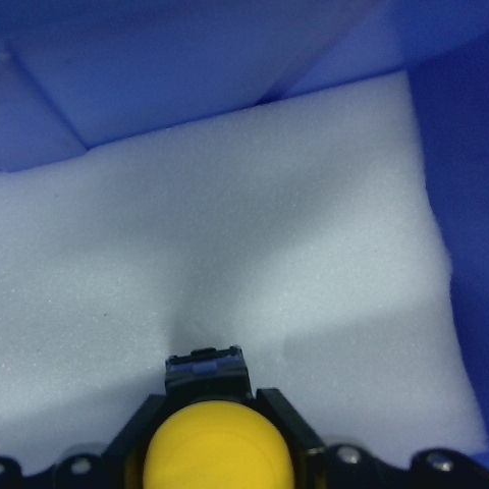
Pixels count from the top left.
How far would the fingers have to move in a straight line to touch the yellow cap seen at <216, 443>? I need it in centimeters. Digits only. 3.6
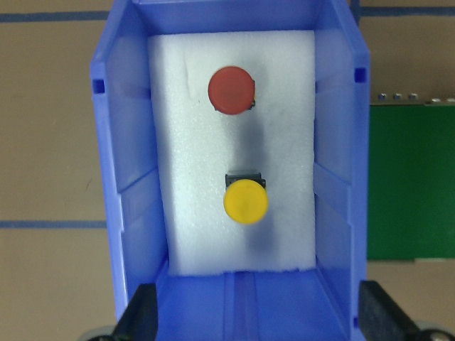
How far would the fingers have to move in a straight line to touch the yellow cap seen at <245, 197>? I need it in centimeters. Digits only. 12.2
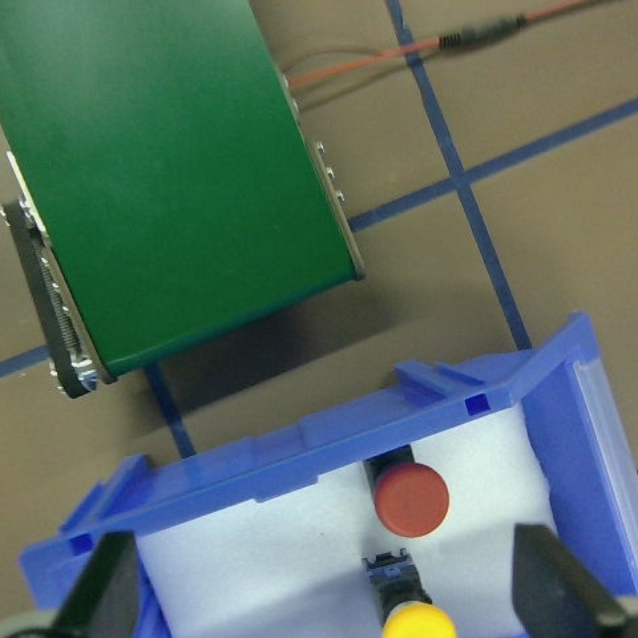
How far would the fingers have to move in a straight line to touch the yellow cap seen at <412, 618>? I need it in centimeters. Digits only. 20.9
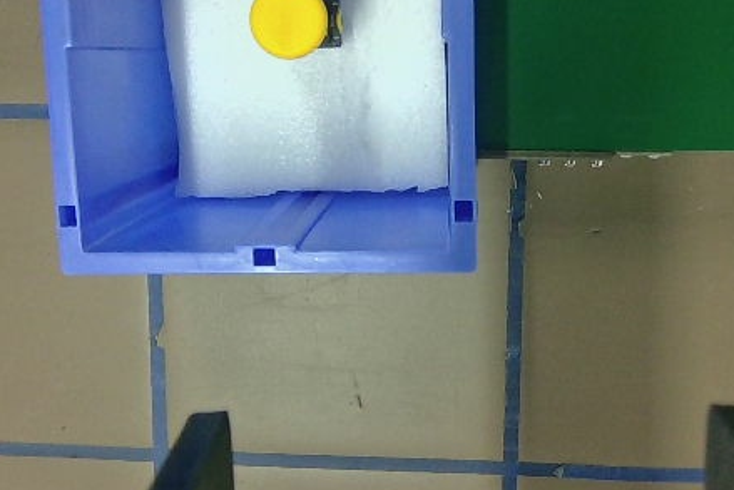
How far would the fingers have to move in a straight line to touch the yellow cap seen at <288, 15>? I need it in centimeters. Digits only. 26.0
